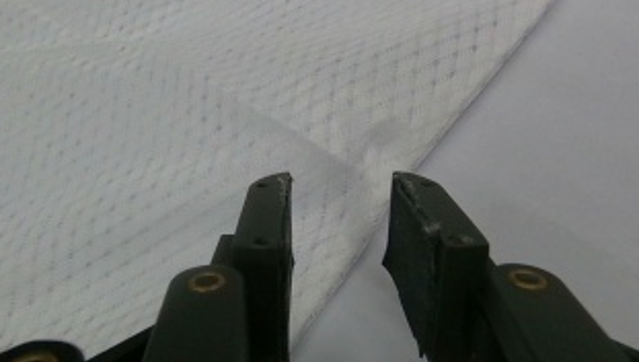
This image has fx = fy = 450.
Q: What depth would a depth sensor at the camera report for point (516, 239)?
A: Point (516, 239) sits about 127 mm away.
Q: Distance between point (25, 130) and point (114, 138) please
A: Approximately 44 mm.
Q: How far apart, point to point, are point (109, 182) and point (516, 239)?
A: Around 139 mm.
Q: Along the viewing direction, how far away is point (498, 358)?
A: Depth: 67 mm.
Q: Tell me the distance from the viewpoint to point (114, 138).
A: Around 172 mm.
